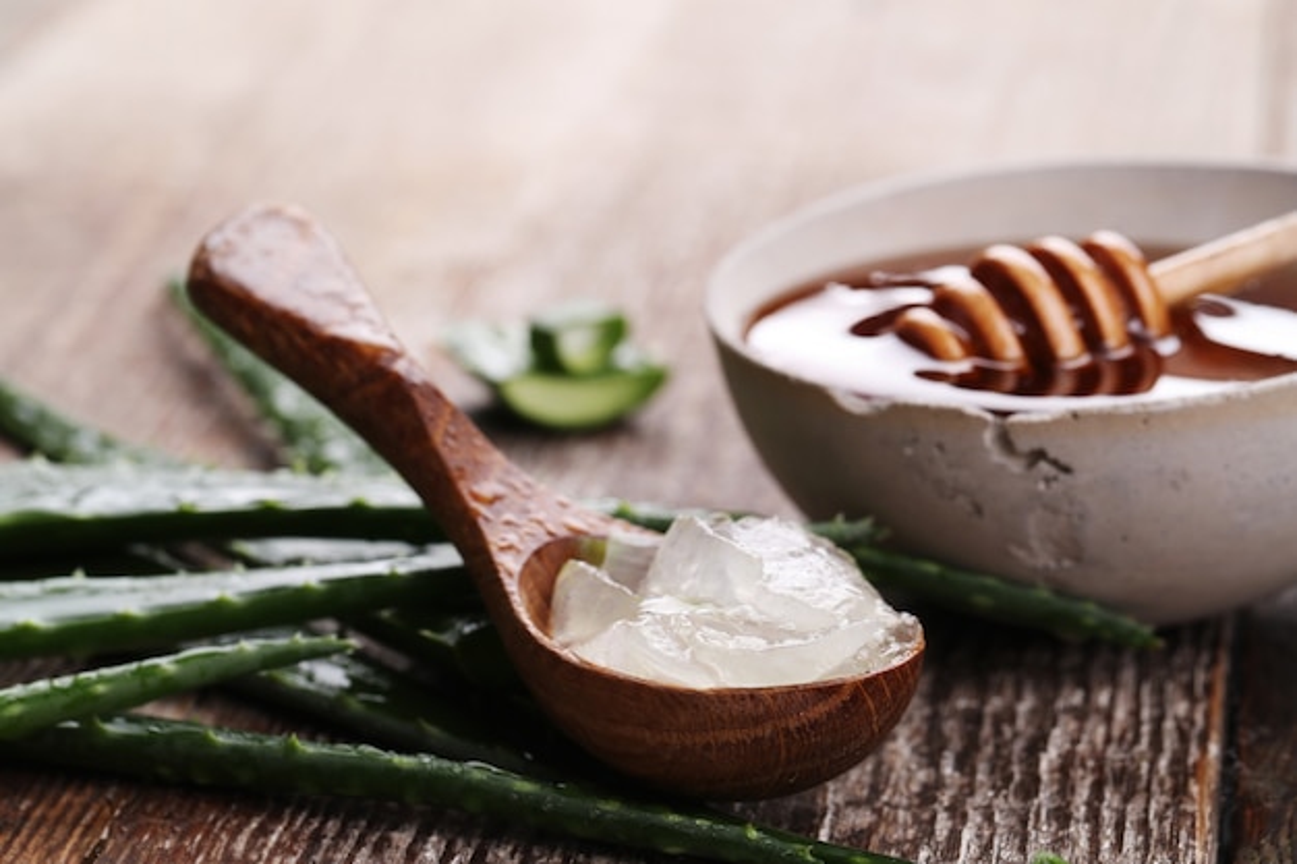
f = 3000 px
Compute the real length of the aloe vera gel chunk @ (730, 608). In cm, please. Return JSON.
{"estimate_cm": 4.8}

